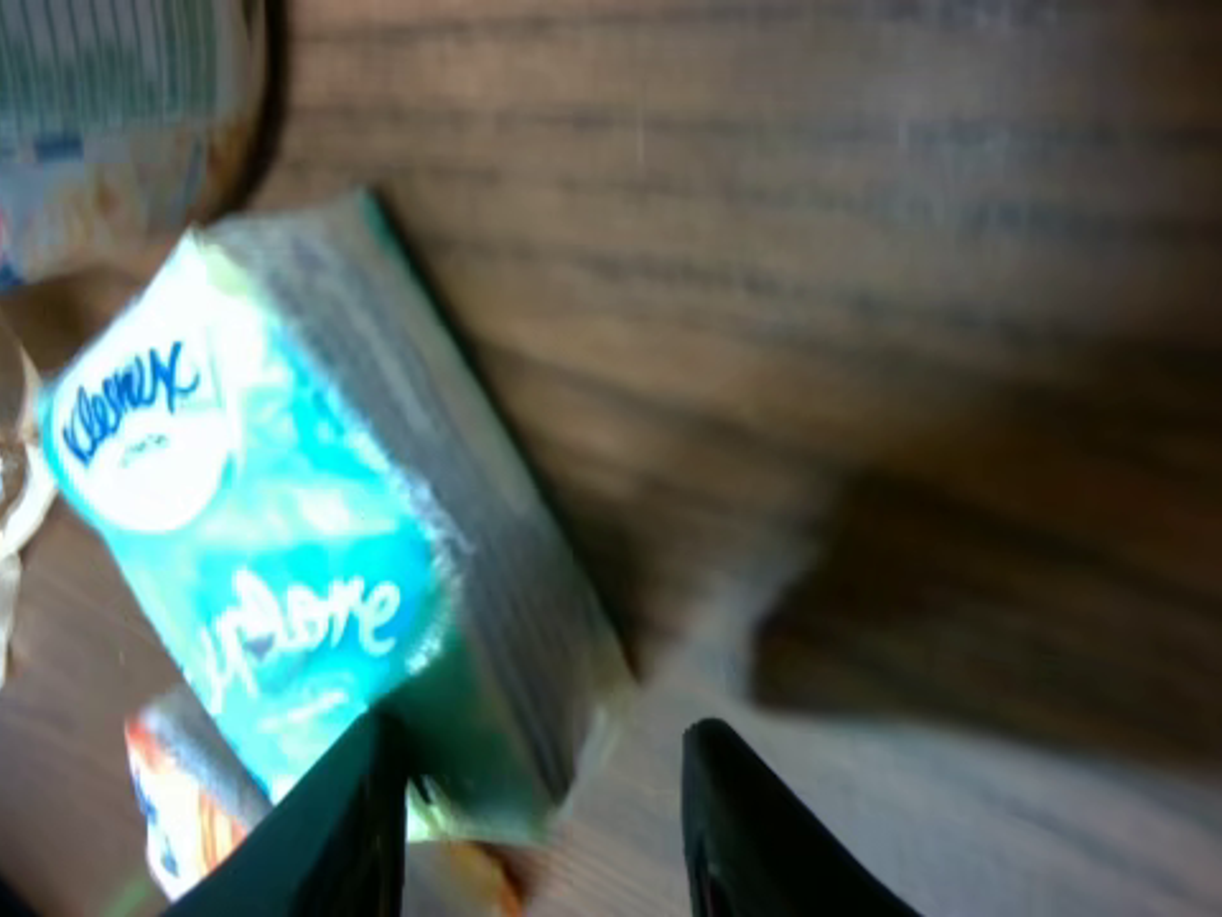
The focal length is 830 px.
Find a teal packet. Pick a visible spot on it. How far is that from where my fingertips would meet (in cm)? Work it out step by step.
Where the fingertips would meet: pixel (564, 758), depth: about 9.5 cm
Teal packet: pixel (294, 475), depth: about 8.3 cm
Forward = object depth - fingertip depth = 8.3 - 9.5 = -1.2 cm
Right of the fingertips: about -2.7 cm
Down from the fingertips: about -3.3 cm
Distance = sqrt(forward^2 + right^2 + down^2) = sqrt((-1.2)^2 + (-2.7)^2 + (-3.3)^2) = 4.4 cm
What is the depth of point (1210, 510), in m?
0.07
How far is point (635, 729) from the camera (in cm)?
11.4
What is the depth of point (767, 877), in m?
0.06
